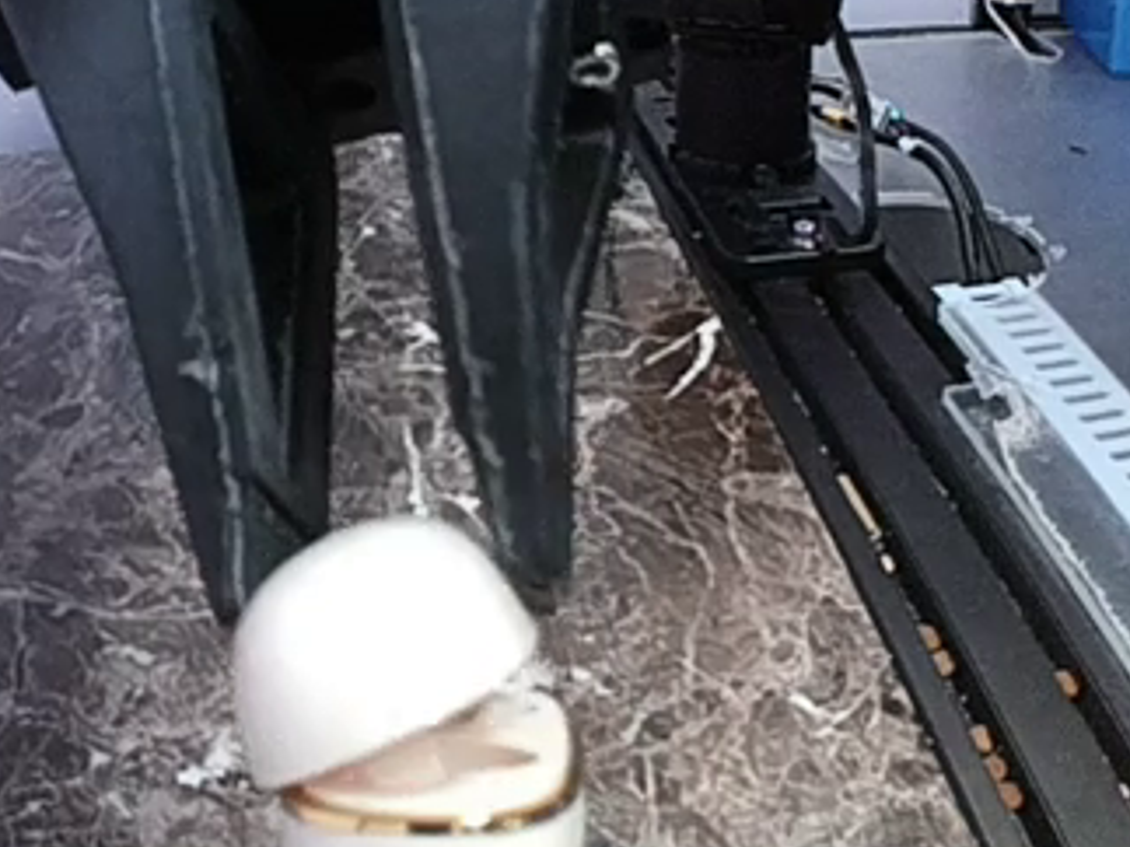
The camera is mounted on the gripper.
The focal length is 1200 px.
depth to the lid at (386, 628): 81 millimetres.
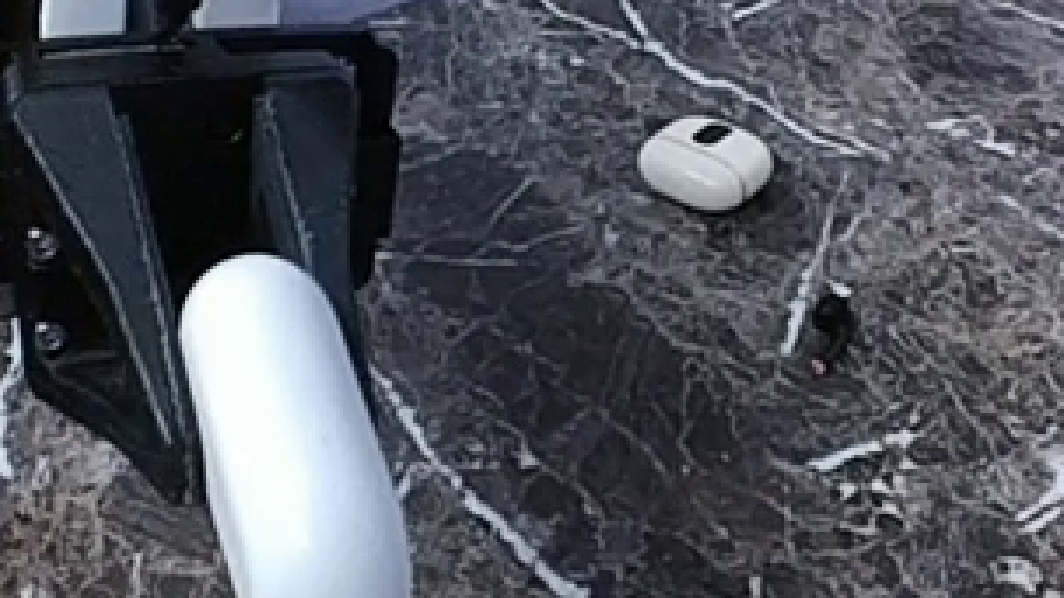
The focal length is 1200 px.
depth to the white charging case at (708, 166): 491 millimetres.
